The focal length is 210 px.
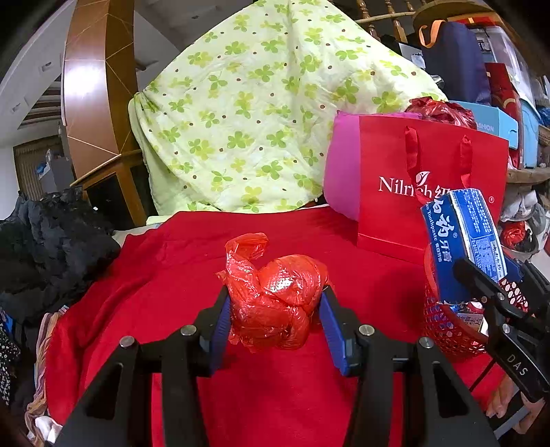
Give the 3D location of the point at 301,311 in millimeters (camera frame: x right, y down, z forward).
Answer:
(14, 38, 102)

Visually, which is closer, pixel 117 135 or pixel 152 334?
pixel 152 334

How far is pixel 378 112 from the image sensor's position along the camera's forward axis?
56.8 cm

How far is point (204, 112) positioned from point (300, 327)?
1093 mm

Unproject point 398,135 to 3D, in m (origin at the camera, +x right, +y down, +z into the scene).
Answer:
(0.250, -0.202, 0.337)

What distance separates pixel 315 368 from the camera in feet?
0.91

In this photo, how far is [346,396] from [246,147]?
3.377ft

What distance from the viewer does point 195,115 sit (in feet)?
2.90

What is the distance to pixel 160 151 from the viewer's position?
0.86 metres

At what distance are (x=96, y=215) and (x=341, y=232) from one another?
1080 mm

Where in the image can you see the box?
(464, 237)

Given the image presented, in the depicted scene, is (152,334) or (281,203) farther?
(281,203)

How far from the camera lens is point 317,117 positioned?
76.5 centimetres

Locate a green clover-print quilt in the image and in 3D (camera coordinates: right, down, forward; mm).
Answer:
(261, 113), at (-66, -603, 919)

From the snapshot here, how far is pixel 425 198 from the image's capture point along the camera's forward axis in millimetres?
350

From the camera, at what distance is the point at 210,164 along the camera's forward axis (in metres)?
0.95

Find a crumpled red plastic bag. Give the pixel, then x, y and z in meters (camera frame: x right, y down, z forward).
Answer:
[275,303], at (0.000, 0.033, 0.100)

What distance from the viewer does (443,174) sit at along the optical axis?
307 millimetres

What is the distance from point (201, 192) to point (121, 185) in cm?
43.9

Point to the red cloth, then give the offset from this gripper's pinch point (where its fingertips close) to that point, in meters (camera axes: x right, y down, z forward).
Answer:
(165,285), offset (-0.315, 0.109, 0.407)

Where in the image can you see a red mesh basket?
[443, 327]

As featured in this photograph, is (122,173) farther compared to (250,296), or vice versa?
(122,173)
